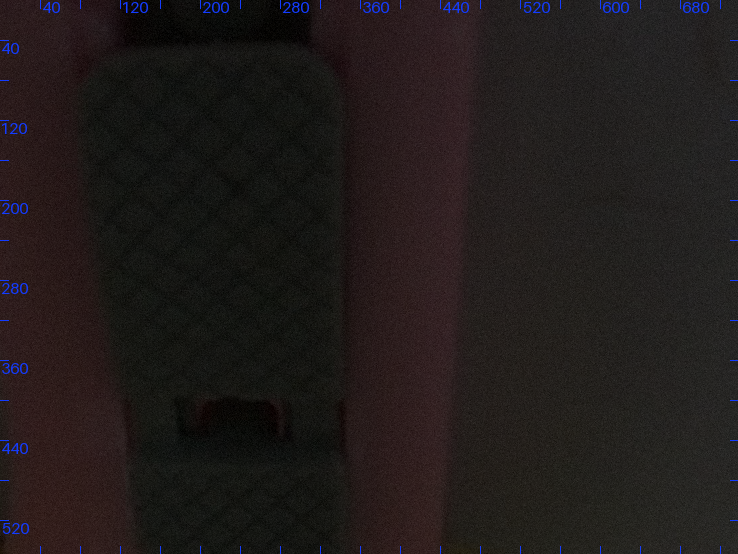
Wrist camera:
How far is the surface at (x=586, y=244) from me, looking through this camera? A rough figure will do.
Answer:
7 cm.
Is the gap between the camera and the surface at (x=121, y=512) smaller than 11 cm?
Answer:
Yes.
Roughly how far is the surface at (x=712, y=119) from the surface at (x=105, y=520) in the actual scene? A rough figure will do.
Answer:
5 cm.
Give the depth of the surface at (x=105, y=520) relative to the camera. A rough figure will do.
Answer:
7 cm.
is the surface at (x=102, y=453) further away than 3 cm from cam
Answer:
Yes.
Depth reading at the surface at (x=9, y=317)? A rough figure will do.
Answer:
6 cm.
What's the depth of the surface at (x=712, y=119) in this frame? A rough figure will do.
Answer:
7 cm.
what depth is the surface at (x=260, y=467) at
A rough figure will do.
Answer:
7 cm.
